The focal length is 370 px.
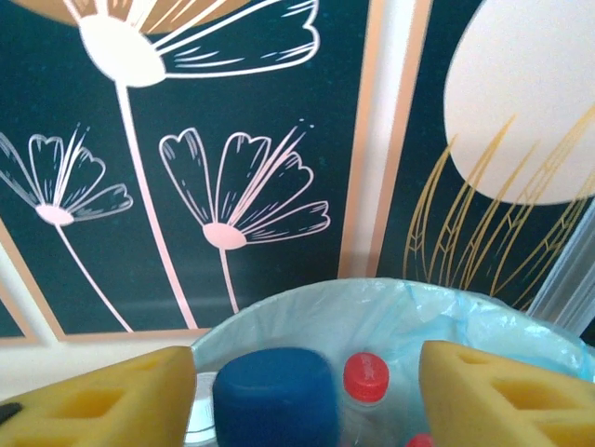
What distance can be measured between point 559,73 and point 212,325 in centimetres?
41.0

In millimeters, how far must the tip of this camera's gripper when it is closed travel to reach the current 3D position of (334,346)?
176

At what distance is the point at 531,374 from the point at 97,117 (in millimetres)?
307

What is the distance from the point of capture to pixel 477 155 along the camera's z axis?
324mm

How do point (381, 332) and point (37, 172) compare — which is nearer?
point (381, 332)

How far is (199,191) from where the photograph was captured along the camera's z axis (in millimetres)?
322

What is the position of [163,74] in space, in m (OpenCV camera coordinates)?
(-0.097, -0.110, 0.263)

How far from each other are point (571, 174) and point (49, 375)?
626 mm

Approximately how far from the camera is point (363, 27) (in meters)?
0.255

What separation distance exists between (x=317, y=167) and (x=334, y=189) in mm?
28

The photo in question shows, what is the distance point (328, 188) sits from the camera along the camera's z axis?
331 mm

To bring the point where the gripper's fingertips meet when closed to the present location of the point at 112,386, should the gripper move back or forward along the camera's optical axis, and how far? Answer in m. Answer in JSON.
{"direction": "back", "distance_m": 0.022}

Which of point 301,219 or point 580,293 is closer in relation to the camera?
point 301,219

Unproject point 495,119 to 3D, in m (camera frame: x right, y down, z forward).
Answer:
(0.166, -0.090, 0.305)

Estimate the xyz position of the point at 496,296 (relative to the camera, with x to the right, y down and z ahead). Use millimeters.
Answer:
(242, 84, 441)

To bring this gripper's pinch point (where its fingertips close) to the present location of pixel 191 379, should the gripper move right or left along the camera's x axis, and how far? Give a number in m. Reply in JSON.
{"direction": "left", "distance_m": 0.029}

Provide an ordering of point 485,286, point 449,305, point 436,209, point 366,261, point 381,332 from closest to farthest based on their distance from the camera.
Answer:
point 449,305 → point 381,332 → point 436,209 → point 366,261 → point 485,286

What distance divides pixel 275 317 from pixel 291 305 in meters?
0.012

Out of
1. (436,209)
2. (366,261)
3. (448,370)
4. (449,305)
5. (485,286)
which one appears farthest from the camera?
(485,286)

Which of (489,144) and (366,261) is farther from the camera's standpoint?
(366,261)

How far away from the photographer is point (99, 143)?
0.947 feet

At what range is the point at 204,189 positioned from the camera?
32.1 cm

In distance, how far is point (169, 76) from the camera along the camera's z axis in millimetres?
264

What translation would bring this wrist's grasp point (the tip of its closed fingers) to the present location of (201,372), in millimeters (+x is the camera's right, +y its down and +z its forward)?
(-52, 41, 99)

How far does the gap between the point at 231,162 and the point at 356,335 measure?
0.170 meters

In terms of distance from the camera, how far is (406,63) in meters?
0.272

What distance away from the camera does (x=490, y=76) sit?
28.3 cm
